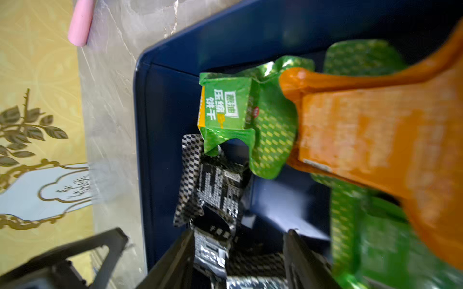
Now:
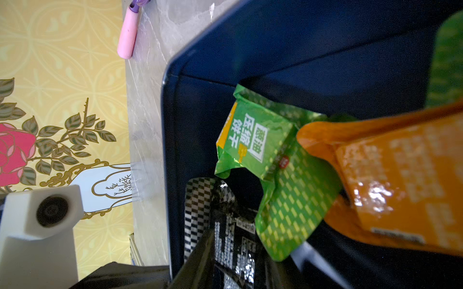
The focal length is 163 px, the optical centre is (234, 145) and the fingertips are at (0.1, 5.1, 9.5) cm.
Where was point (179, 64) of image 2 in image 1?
[152, 53]
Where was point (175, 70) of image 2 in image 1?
[147, 58]
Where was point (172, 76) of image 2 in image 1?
[144, 64]
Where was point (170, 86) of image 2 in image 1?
[141, 73]
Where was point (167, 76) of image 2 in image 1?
[140, 64]
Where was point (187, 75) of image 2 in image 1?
[157, 63]
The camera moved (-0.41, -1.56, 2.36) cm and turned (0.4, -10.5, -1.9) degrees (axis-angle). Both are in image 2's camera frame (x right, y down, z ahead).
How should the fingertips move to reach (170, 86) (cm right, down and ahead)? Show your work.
Match in image 1: (141, 73)
Lens distortion: small, but non-square pixels can throw off triangulation
Depth: about 9.5 cm
Right of the camera: about -3.8 cm
Down from the camera: about -3.2 cm
From the fingertips = (right, down, depth) - fingertips = (-3.8, -3.2, 9.5) - (0.1, 5.1, 9.5) = (-3.9, -8.3, 0.0) cm
Would closing now pinch that exact spot? no
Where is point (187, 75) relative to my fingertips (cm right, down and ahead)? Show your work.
Match in image 1: (157, 63)
Lens distortion: small
With the camera's turn undone = (157, 63) rotated by (-0.4, 10.5, 1.9) degrees = (194, 68)
Shift in x = 194 - 187 = 7 px, too small to triangulate
Depth: about 9.8 cm
Right of the camera: about -2.9 cm
Down from the camera: about -4.0 cm
From the fingertips = (right, down, depth) - fingertips = (-2.9, -4.0, 9.8) - (0.1, 5.1, 9.5) = (-3.0, -9.1, 0.3) cm
Would closing now pinch that exact spot? no
